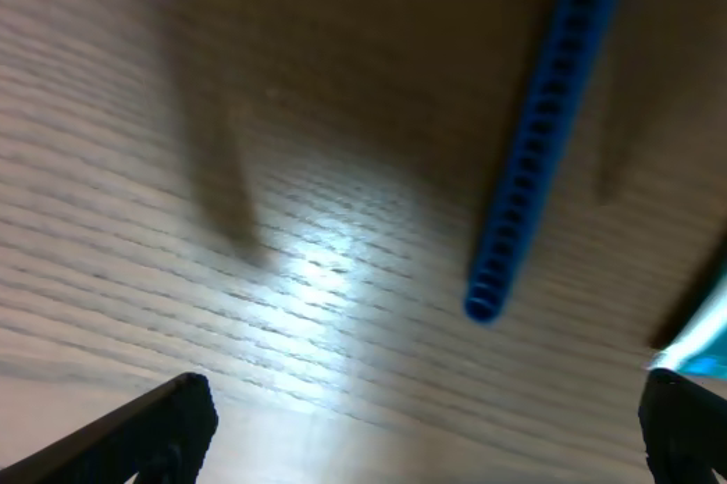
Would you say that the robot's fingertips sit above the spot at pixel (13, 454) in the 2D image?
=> yes
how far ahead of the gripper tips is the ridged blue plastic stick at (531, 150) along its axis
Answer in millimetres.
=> about 37 millimeters
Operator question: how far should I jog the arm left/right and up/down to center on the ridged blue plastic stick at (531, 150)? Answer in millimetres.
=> 29 millimeters right, 42 millimeters up
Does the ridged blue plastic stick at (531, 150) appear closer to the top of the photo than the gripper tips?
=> yes
